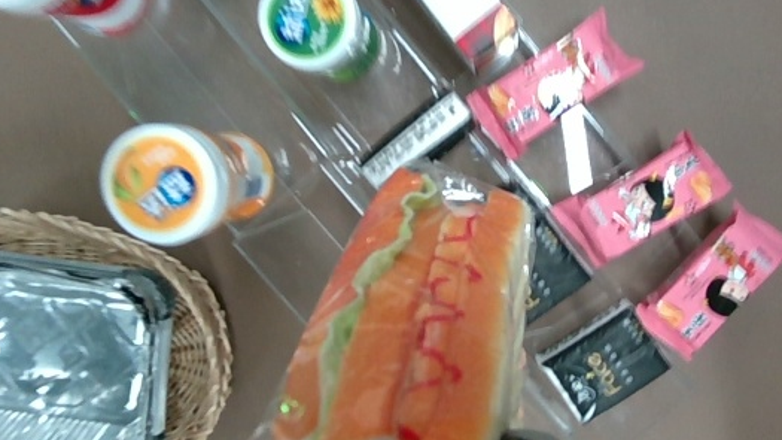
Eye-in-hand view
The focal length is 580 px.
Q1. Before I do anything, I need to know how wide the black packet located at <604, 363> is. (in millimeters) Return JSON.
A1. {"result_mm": 69}

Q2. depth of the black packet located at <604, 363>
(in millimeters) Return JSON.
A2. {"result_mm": 381}

